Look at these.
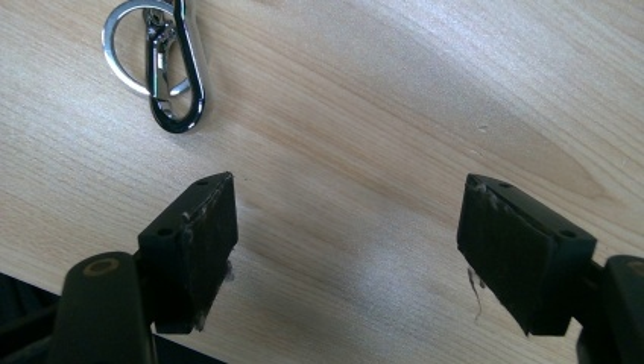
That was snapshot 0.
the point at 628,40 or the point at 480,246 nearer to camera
the point at 480,246
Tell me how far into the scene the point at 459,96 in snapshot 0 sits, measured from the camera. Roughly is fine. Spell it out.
twelve centimetres
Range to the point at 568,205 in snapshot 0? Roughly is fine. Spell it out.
thirteen centimetres
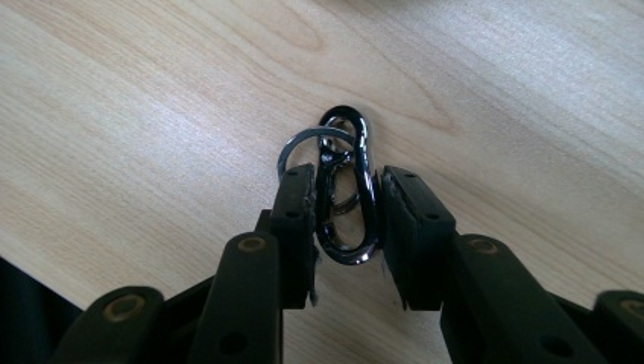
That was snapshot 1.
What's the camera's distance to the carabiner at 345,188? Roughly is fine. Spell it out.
ten centimetres
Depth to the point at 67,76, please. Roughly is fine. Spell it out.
twelve centimetres
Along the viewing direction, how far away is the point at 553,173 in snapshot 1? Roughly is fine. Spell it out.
ten centimetres
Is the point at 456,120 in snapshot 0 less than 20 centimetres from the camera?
yes
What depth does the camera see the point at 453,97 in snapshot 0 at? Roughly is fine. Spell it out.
twelve centimetres
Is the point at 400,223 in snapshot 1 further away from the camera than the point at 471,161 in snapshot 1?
no
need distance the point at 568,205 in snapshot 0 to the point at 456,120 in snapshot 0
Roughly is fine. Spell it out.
six centimetres
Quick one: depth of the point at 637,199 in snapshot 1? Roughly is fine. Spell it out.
ten centimetres
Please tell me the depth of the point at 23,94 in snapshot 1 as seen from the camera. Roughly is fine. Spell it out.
twelve centimetres
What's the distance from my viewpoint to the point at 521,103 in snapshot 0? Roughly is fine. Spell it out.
twelve centimetres
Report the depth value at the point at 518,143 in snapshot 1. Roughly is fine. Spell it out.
ten centimetres
